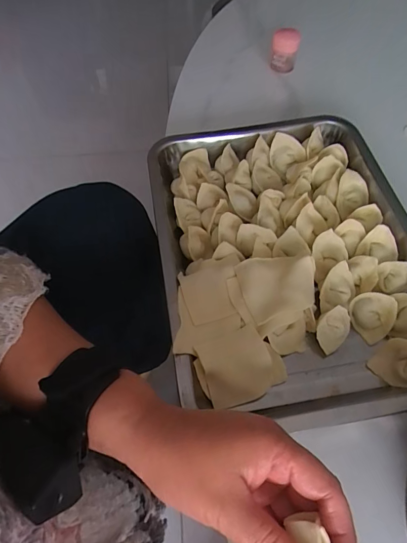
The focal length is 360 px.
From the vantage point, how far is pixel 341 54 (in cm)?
75.9

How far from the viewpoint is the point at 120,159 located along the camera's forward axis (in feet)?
3.60

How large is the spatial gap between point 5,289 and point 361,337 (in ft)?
1.02

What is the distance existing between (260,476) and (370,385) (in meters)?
0.18

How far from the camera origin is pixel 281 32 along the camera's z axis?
547 millimetres

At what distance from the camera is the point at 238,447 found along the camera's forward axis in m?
0.19

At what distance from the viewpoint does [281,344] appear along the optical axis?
1.096ft

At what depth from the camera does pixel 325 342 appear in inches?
13.18

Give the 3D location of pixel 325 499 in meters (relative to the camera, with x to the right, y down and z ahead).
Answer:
(0.062, 0.116, 0.185)

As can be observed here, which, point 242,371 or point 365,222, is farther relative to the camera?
point 365,222

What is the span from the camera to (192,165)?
43.8cm

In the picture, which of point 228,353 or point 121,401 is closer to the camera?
point 121,401

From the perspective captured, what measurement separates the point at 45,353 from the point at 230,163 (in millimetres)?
309

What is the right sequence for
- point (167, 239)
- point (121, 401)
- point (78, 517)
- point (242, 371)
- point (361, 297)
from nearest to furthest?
1. point (121, 401)
2. point (78, 517)
3. point (242, 371)
4. point (361, 297)
5. point (167, 239)

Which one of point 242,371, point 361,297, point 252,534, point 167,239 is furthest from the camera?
point 167,239

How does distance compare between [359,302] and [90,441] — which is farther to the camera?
[359,302]

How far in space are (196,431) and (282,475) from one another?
5.0 cm

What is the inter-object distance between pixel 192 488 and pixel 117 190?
289 millimetres

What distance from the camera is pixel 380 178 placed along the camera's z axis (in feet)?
1.32

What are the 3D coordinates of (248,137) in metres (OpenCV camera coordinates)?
(0.057, -0.168, 0.454)

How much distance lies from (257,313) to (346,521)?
0.570 ft

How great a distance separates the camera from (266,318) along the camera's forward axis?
324 mm

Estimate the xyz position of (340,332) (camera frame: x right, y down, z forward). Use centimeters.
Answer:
(12.6, 5.6, 33.6)
